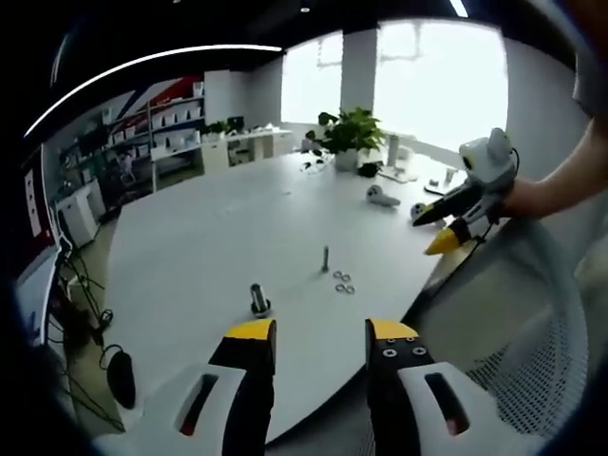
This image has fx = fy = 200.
The white table at 218,227 is at a depth of 54.4 centimeters.
Seen from the camera, the potted plant at 347,134 lies further off than the thicker bolt at 258,299 by about 62.0 centimeters.
distance from the spot at 331,258 to the thin threaded stud at 325,258 is roughly 5.6 centimeters
Seen from the camera, of the spot at 430,135 and the thin threaded stud at 325,258 the further one is the spot at 430,135.
